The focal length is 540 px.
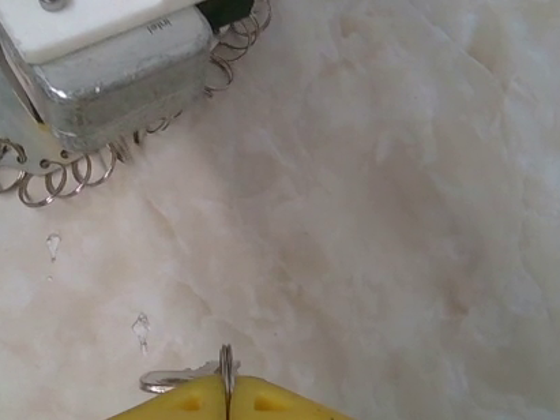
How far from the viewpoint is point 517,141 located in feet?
1.011

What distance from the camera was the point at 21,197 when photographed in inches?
8.64

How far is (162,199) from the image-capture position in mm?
239

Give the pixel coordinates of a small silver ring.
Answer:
(225, 363)

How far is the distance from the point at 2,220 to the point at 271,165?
124mm

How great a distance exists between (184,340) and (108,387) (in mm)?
37

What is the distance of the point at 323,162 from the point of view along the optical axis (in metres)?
0.268

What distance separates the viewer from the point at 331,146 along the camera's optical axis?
272 millimetres

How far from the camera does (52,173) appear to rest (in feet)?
0.741

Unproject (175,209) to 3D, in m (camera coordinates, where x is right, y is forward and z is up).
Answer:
(-0.048, 0.240, 0.000)

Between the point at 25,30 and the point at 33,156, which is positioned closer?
the point at 25,30

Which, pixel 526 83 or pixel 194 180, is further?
pixel 526 83

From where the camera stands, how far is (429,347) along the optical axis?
265mm

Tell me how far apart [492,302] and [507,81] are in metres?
0.126

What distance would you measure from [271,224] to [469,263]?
10.6 centimetres

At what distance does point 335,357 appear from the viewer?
0.818 feet

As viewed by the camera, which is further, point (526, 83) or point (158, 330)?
point (526, 83)

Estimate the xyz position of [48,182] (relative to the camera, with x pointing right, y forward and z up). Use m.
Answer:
(-0.101, 0.225, 0.012)
